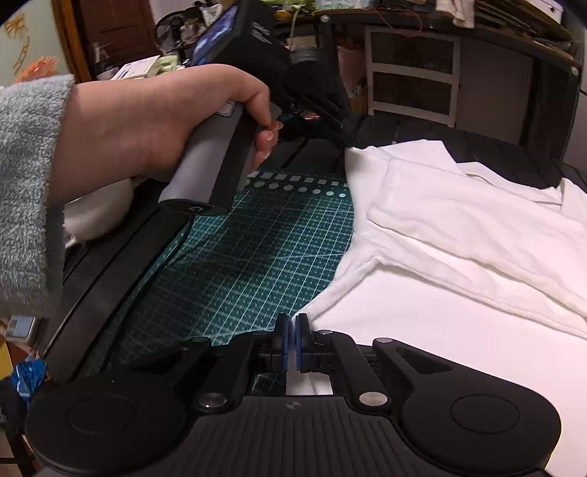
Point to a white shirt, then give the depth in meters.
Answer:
[459,235], 0.192 meters

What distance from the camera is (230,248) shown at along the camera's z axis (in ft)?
0.75

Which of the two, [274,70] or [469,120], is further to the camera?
[469,120]

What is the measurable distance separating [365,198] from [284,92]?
11.6 centimetres

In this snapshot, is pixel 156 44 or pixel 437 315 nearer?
pixel 437 315

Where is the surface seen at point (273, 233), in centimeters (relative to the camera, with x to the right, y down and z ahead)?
(-1.9, -2.0, 23.5)

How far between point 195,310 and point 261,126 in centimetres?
14.1

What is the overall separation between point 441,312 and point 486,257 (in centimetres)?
6.7

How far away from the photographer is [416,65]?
0.91 m

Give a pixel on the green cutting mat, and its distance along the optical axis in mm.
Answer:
(235,257), 222 mm

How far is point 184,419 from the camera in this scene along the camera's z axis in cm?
4.7

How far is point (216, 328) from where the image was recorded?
179 mm

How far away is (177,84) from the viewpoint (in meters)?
0.12

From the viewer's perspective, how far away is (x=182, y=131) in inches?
5.33

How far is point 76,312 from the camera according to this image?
0.20 m

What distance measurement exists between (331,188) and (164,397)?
0.816 ft

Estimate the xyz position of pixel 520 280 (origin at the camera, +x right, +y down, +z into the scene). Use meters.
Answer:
(0.170, 0.019, 0.154)

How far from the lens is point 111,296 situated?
0.691 ft
